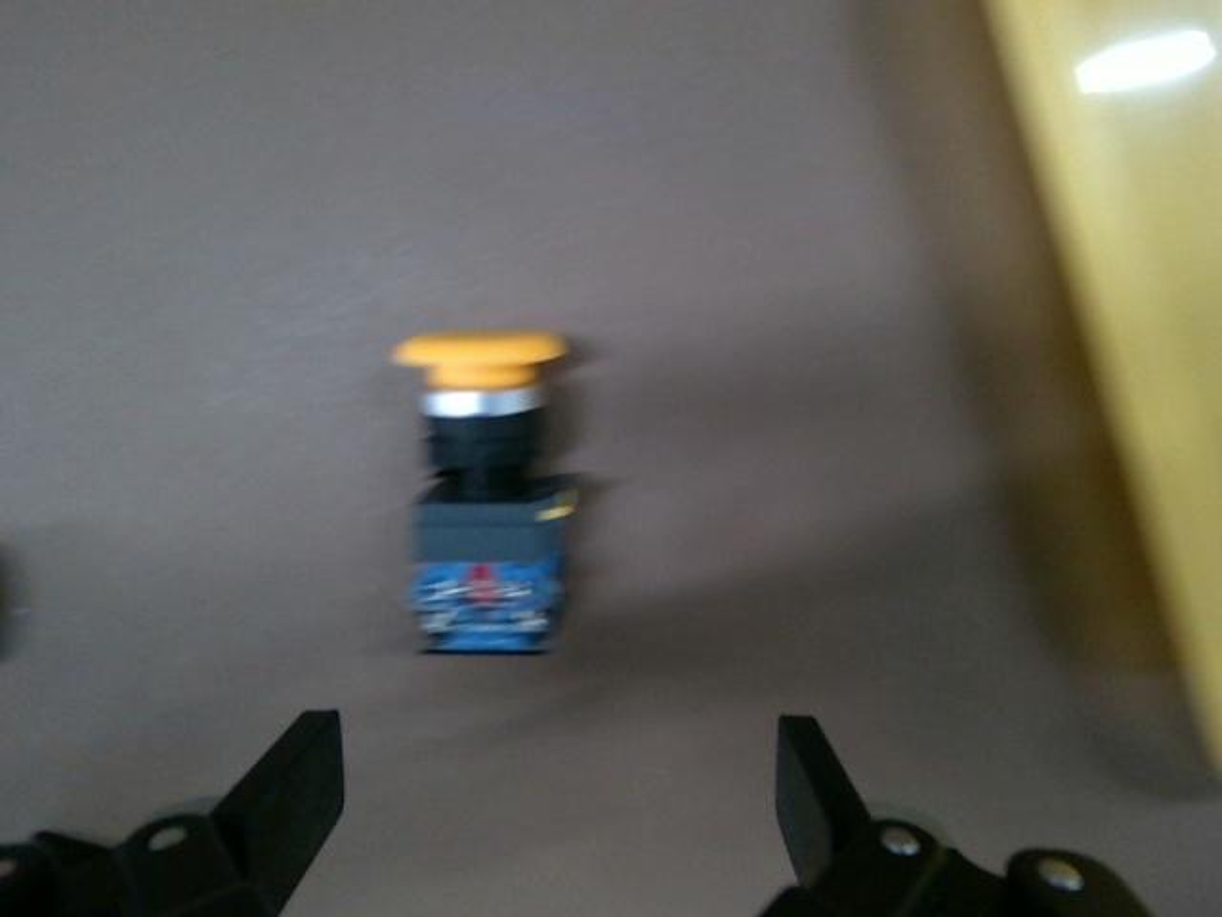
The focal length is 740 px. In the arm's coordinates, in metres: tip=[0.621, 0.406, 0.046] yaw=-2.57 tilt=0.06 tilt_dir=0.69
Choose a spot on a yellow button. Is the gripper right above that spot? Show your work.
Yellow button: pixel (472, 362)
Spot straight below the gripper: (588, 645)
Error right in the picture ≈ -0.025 m
Error up in the picture ≈ 0.081 m
Picture right, in the arm's axes = (cos(yaw), sin(yaw)) = (cos(-2.57), sin(-2.57)) = (-0.841, -0.541)
Picture up, in the arm's axes = (-sin(yaw), cos(yaw)) = (0.541, -0.841)
Move = error right * picture right + error up * picture up = -0.025 * (-0.841, -0.541) + 0.081 * (0.541, -0.841) = (0.065, -0.055) m
Target = tip + move = (0.621, 0.406) + (0.065, -0.055) = (0.686, 0.351) m
Distance to move = sqrt(0.065^2 + (-0.055)^2) = 0.085 m
Lined up (within 0.02 m)? 0.085 >= 0.02, so no
